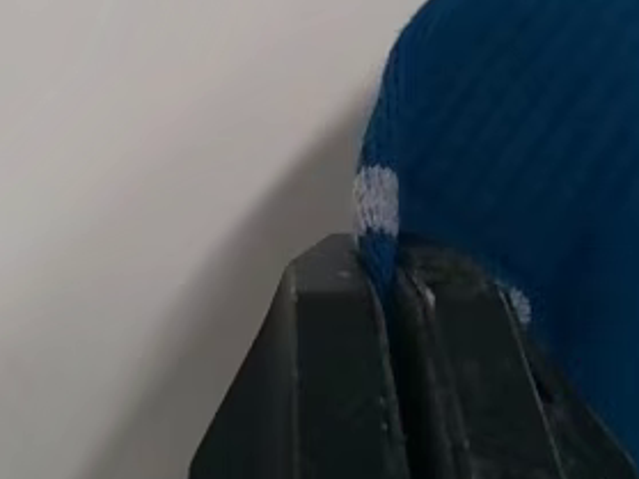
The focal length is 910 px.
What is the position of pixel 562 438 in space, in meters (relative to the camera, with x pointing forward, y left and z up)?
(0.066, -0.017, -0.014)

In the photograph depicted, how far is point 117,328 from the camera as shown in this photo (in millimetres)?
153

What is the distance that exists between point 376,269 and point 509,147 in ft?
0.107

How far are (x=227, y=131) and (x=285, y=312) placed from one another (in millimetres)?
113

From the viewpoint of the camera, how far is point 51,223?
16.0 centimetres

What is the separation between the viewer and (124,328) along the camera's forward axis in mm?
153

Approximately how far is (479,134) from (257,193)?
7.8 centimetres

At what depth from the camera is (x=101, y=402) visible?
0.146 meters

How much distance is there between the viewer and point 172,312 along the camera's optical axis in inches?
6.17

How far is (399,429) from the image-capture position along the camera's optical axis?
64 millimetres

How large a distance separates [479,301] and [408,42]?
0.035m

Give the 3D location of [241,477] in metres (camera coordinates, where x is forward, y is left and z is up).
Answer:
(0.063, 0.005, -0.016)

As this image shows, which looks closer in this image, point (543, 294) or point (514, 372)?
point (514, 372)

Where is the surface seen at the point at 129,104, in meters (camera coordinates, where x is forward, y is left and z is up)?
(0.178, 0.038, 0.027)

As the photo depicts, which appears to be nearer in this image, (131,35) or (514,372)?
(514,372)

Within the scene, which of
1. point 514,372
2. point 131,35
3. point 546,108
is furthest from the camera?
point 131,35

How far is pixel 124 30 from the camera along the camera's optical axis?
188mm

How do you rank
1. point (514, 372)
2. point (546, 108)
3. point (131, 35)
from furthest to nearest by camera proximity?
point (131, 35) > point (546, 108) > point (514, 372)

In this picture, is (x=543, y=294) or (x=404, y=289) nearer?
(x=404, y=289)

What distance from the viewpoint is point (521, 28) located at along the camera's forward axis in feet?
0.343

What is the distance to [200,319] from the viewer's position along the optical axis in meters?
0.157
